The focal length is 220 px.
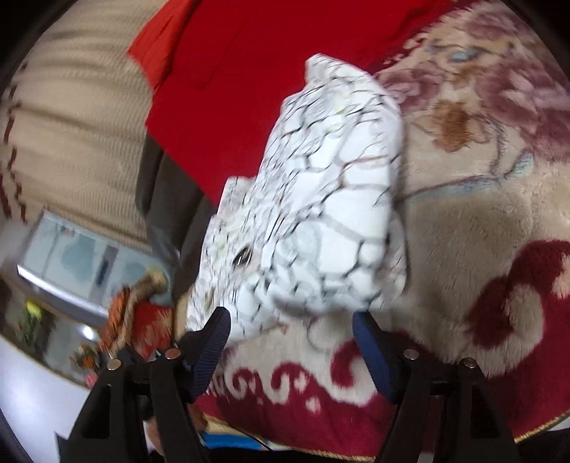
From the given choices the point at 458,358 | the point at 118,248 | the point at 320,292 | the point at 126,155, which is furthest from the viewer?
the point at 118,248

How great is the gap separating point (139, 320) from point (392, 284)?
970mm

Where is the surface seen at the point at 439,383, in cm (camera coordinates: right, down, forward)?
(5.5, 4.9, 5.4)

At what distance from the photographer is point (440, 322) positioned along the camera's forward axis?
9.1 cm

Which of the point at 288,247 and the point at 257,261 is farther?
the point at 257,261

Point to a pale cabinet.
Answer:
[78, 264]

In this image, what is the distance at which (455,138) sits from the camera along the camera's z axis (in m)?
0.109

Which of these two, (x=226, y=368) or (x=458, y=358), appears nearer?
(x=458, y=358)

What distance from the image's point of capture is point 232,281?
225 mm

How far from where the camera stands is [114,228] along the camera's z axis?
1106 mm

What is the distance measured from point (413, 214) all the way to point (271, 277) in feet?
0.342

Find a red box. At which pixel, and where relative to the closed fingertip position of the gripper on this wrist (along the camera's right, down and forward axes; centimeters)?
(150, 328), offset (-59.2, 30.0, 62.1)

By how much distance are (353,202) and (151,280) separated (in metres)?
1.124

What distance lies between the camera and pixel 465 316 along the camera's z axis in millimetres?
80

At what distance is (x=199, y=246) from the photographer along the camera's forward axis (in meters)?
0.749

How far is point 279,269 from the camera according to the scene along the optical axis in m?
0.144

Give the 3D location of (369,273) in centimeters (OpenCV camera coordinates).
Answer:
(4.0, 1.2, 10.1)

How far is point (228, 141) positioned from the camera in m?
0.488

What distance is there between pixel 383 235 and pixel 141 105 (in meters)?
1.078
